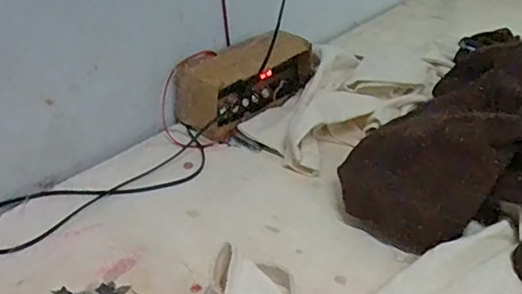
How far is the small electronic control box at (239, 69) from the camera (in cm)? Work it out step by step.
Edge pixels: (177, 121), (305, 38)
Physical size ≈ 19.8 cm
Size in pixels = √((305 − 177)² + (121 − 38)²) = 153 px
Focal length ≈ 520 px
Distance from the camera = focal length × physical size / size in pixels = 520 × 19.8 / 153 = 67.3 cm
